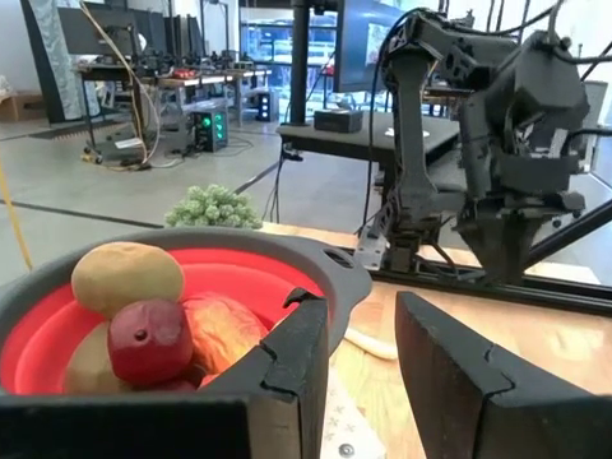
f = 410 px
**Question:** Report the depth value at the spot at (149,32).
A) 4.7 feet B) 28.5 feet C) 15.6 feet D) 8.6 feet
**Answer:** C)

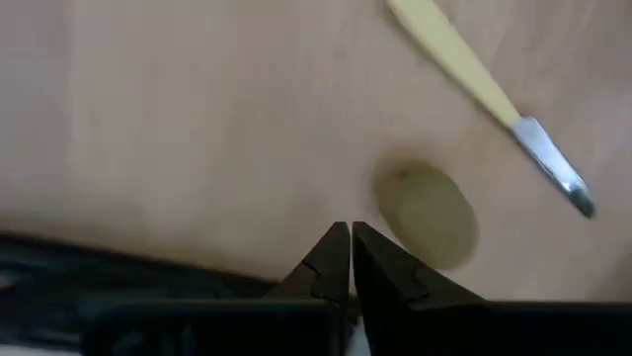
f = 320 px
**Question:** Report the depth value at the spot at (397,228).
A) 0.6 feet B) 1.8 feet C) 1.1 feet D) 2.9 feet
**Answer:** A)

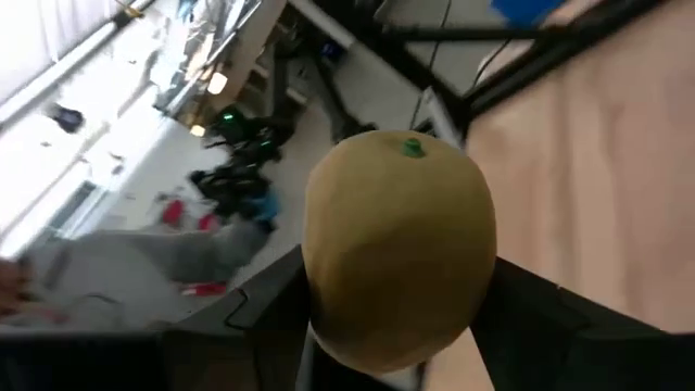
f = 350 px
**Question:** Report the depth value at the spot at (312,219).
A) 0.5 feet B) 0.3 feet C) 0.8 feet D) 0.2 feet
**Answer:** B)

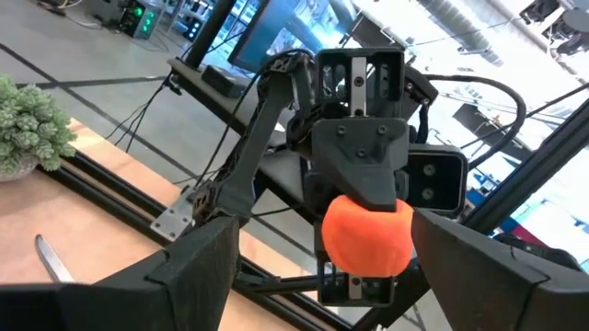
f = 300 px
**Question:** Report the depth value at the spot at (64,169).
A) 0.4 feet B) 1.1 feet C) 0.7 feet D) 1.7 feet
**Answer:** D)

